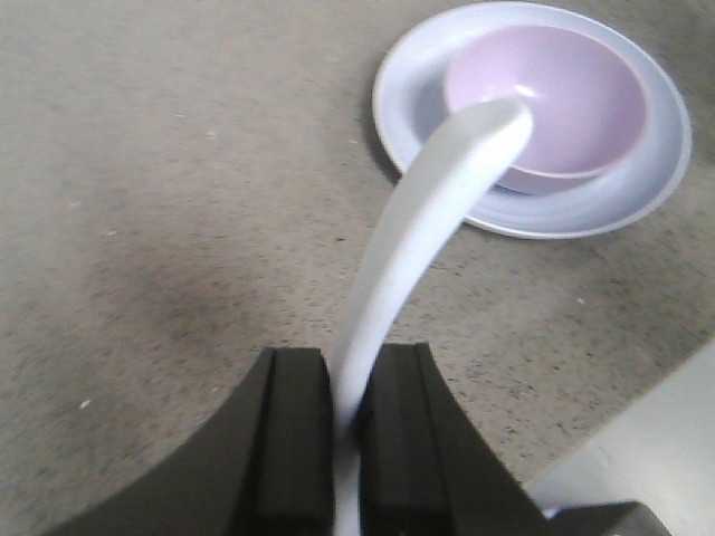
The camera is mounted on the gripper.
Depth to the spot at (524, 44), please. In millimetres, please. approx. 404 mm
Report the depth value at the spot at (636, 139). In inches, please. approx. 13.9 in
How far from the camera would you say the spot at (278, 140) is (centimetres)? approx. 42.5 cm
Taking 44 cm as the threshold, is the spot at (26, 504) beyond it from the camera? no
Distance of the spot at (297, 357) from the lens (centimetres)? approx. 10.6 cm
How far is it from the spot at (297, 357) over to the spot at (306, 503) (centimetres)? approx. 3.5 cm
